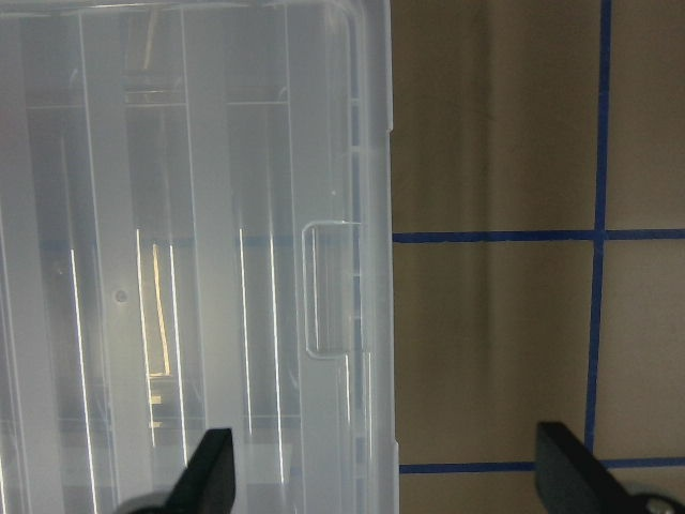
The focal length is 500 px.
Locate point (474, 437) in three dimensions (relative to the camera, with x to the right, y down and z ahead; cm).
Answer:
(13.3, 18.4, 50.9)

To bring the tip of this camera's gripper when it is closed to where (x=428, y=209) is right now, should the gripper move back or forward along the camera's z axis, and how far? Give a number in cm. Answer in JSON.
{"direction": "forward", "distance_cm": 32.1}

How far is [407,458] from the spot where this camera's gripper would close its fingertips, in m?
0.39

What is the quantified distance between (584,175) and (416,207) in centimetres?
16.4

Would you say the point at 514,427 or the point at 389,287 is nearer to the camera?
the point at 389,287

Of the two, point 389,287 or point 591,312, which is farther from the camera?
point 591,312

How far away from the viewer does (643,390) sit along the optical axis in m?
0.50

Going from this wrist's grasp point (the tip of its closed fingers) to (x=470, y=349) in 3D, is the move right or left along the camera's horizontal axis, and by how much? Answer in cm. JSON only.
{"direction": "right", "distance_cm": 11.4}

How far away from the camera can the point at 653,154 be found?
0.48m

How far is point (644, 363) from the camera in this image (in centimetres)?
50.0

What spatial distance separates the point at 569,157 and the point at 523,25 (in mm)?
131

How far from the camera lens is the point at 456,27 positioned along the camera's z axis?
461 millimetres

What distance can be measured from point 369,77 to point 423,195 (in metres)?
0.19

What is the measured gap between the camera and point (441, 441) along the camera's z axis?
0.51 m

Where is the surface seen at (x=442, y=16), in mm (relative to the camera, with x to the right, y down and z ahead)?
(90, -222, 460)

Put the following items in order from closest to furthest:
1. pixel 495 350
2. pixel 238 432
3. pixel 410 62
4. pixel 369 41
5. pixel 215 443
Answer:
pixel 215 443
pixel 369 41
pixel 238 432
pixel 410 62
pixel 495 350

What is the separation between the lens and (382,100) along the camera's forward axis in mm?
304

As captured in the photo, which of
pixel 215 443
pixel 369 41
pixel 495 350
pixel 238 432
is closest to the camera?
pixel 215 443

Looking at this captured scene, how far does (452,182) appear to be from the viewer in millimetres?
478

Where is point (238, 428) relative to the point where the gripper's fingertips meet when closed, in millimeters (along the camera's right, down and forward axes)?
(-103, 90, 268)

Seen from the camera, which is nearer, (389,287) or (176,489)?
(176,489)

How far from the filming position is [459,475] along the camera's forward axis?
51.4cm

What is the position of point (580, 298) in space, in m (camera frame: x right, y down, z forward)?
(0.233, 0.041, 0.492)

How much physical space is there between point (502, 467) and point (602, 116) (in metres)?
0.36

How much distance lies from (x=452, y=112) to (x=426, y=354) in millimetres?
236

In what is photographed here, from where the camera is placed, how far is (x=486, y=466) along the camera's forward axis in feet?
1.68

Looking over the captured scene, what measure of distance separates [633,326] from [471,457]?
0.687 feet
